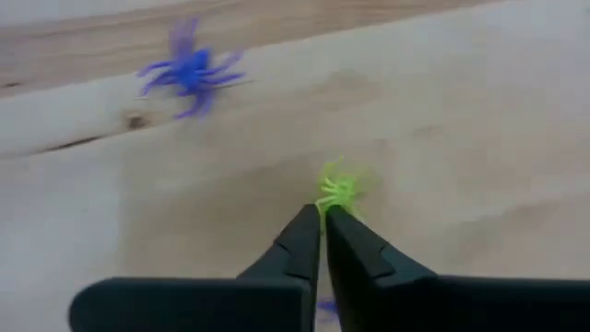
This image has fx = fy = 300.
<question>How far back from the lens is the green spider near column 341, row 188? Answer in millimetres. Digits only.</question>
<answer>115</answer>
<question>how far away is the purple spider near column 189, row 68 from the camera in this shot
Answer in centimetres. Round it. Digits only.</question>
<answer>10</answer>
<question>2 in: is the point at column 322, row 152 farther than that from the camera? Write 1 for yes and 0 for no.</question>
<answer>1</answer>
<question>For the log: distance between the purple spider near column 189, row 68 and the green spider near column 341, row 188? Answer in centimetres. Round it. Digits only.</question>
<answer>7</answer>
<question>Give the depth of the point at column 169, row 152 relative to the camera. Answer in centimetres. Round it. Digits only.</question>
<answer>10</answer>
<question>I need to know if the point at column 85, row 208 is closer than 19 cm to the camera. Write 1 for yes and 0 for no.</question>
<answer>1</answer>
